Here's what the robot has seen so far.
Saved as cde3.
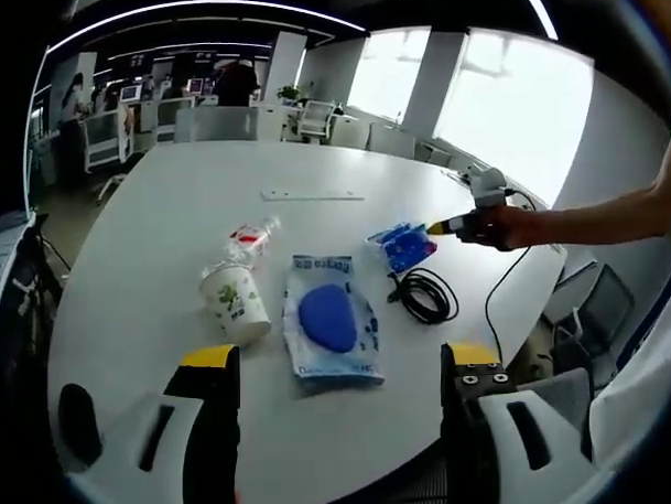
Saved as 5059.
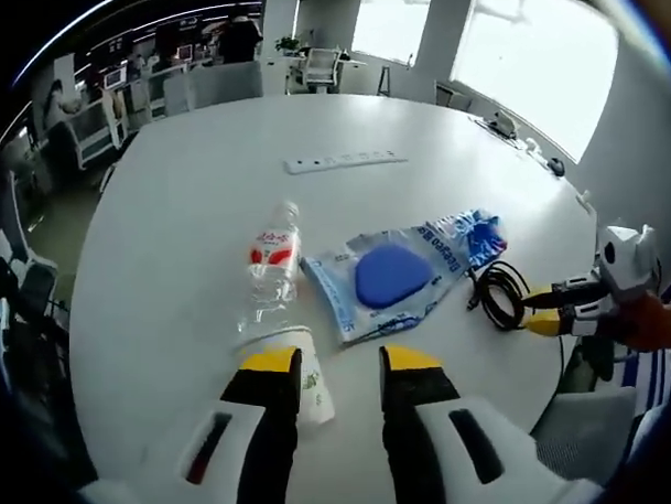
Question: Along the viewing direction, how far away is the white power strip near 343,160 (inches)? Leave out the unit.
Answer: 18.1

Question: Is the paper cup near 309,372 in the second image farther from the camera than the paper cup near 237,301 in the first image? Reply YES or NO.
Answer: NO

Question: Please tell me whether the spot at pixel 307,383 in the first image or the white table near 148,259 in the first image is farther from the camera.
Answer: white table near 148,259 in the first image

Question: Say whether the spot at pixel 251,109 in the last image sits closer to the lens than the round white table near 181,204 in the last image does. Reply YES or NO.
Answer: NO

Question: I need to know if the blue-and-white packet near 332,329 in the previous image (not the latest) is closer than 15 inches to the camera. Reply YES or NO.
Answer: YES

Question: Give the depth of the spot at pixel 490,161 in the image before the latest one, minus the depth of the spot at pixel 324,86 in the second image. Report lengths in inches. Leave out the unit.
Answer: -23.1

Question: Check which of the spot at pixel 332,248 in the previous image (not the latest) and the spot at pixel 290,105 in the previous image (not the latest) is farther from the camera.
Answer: spot at pixel 290,105 in the previous image (not the latest)

